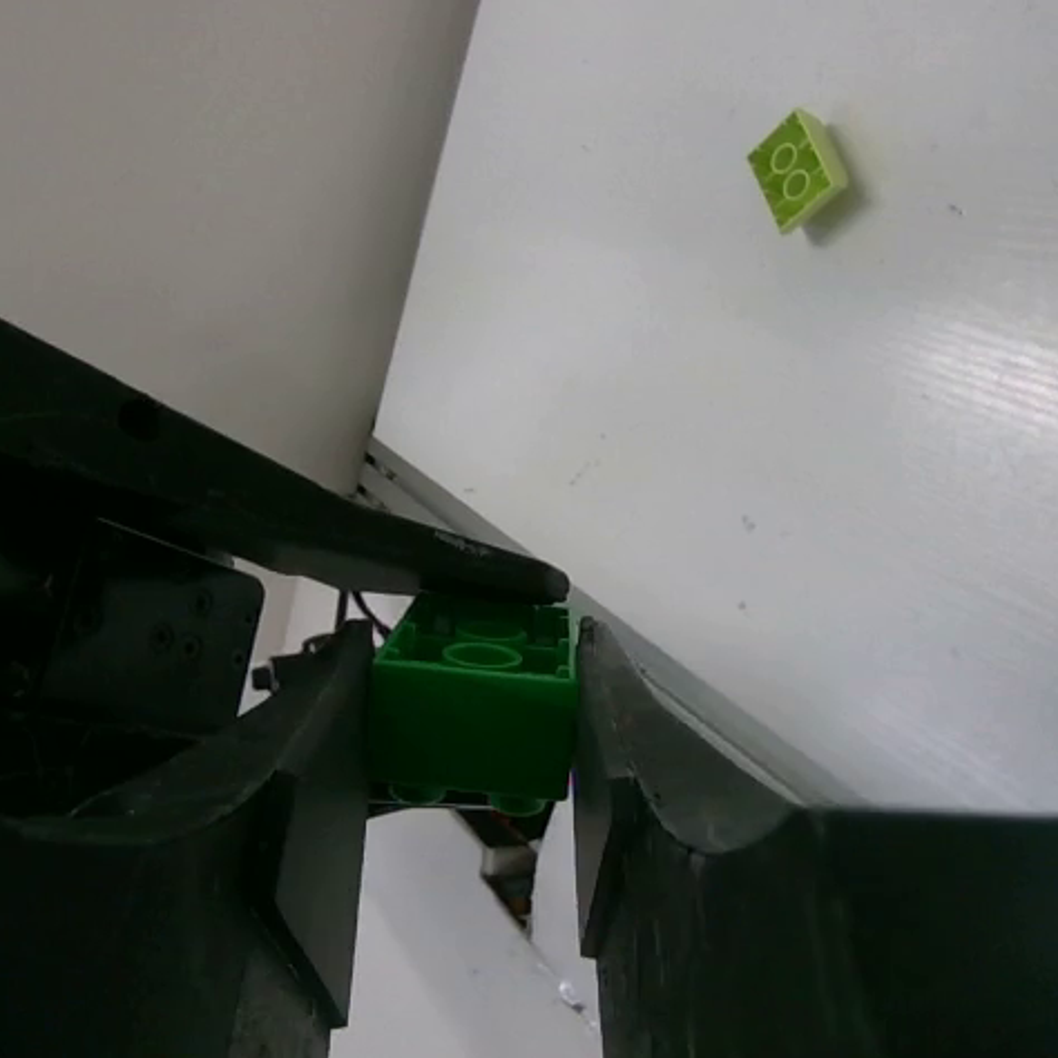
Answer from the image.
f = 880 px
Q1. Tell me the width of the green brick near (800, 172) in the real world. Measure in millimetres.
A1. 35

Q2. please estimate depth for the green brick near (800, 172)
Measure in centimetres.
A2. 38.8

